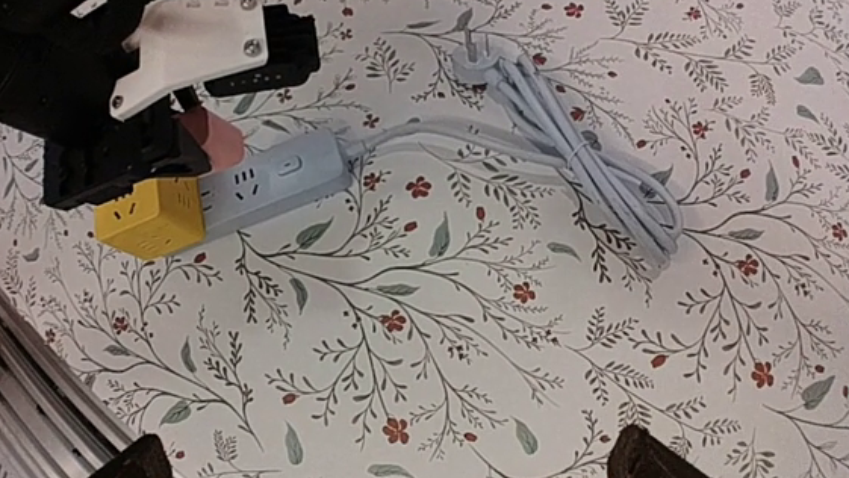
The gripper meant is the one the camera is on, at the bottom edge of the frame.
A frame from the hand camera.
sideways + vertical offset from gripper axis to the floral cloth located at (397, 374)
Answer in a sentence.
The sideways and vertical offset from the gripper's axis to the floral cloth located at (397, 374) is 0.009 metres to the right and 0.153 metres down.
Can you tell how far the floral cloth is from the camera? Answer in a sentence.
The range from the camera to the floral cloth is 0.327 metres.
